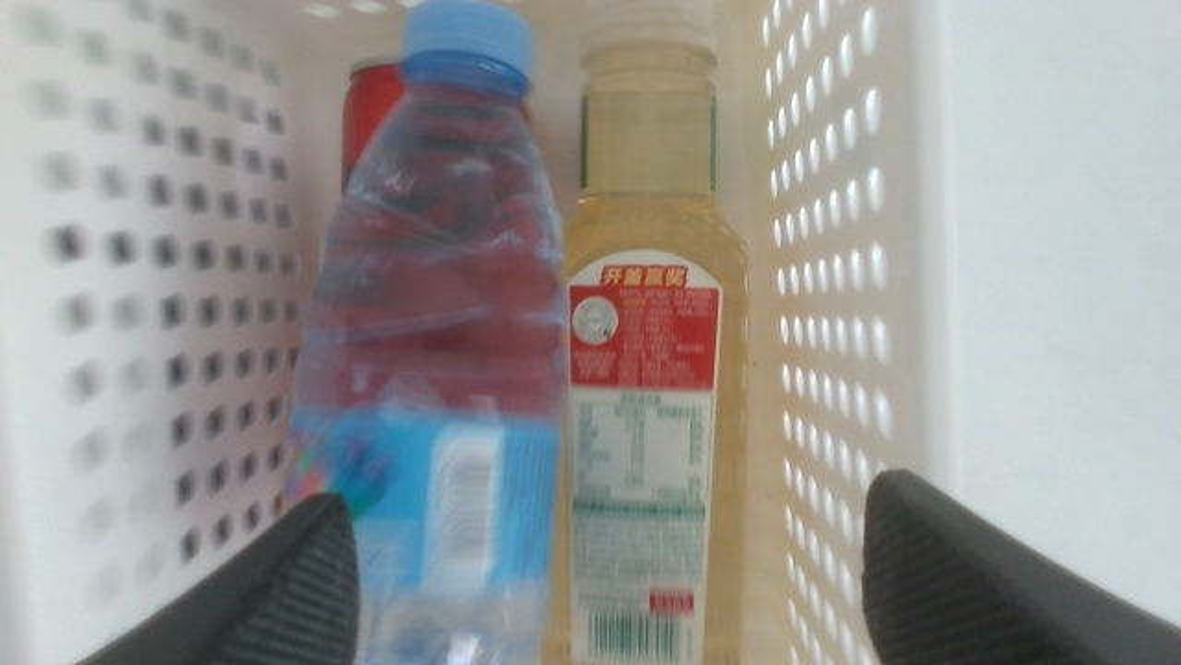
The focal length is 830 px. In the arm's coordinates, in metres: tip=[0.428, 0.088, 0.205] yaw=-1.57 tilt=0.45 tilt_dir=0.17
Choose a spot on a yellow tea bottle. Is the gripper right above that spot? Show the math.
Yellow tea bottle: pixel (650, 370)
Where the gripper would land: (648, 461)
Error right in the image ~ 0.002 m
Error up in the image ~ 0.025 m
Image right, in the arm's axes = (cos(yaw), sin(yaw)) = (cos(-1.57), sin(-1.57)) = (0.001, -1.000)
Image up, in the arm's axes = (-sin(yaw), cos(yaw)) = (1.000, 0.001)
Move = error right * image right + error up * image up = 0.002 * (0.001, -1.000) + 0.025 * (1.000, 0.001) = (0.025, -0.002) m
Target = tip + move = (0.428, 0.088) + (0.025, -0.002) = (0.453, 0.086) m
Distance to move = sqrt(0.025**2 + (-0.002)**2) = 0.025 m
Lined up (within 0.02 m)? 0.025 >= 0.02, so no
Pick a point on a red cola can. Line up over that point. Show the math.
Red cola can: pixel (379, 111)
Where the gripper would land: (648, 461)
Error right in the image ~ -0.065 m
Error up in the image ~ 0.096 m
Image right, in the arm's axes = (cos(yaw), sin(yaw)) = (cos(-1.57), sin(-1.57)) = (0.001, -1.000)
Image up, in the arm's axes = (-sin(yaw), cos(yaw)) = (1.000, 0.001)
Move = error right * image right + error up * image up = -0.065 * (0.001, -1.000) + 0.096 * (1.000, 0.001) = (0.096, 0.065) m
Target = tip + move = (0.428, 0.088) + (0.096, 0.065) = (0.524, 0.153) m
Distance to move = sqrt(0.096**2 + 0.065**2) = 0.116 m
Already lined up (within 0.02 m)? 0.116 >= 0.02, so no
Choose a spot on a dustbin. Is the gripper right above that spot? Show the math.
Dustbin: pixel (840, 278)
Where the gripper would land: (648, 461)
Error right in the image ~ 0.053 m
Error up in the image ~ 0.047 m
Image right, in the arm's axes = (cos(yaw), sin(yaw)) = (cos(-1.57), sin(-1.57)) = (0.001, -1.000)
Image up, in the arm's axes = (-sin(yaw), cos(yaw)) = (1.000, 0.001)
Move = error right * image right + error up * image up = 0.053 * (0.001, -1.000) + 0.047 * (1.000, 0.001) = (0.047, -0.053) m
Target = tip + move = (0.428, 0.088) + (0.047, -0.053) = (0.475, 0.035) m
Distance to move = sqrt(0.047**2 + (-0.053)**2) = 0.071 m
Lined up (within 0.02 m)? 0.071 >= 0.02, so no
